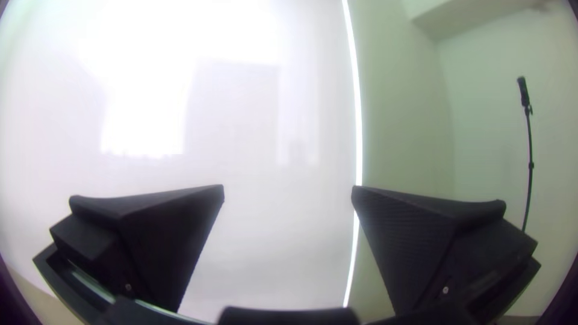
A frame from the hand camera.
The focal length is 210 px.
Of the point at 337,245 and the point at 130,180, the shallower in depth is the point at 130,180.
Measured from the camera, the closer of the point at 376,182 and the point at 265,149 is the point at 265,149.
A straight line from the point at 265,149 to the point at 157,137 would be 253 millimetres long.
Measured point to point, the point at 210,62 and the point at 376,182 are 579 millimetres apart.
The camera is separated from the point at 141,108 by 368 millimetres.
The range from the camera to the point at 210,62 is 450 millimetres.
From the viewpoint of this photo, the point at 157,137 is 380 millimetres away.
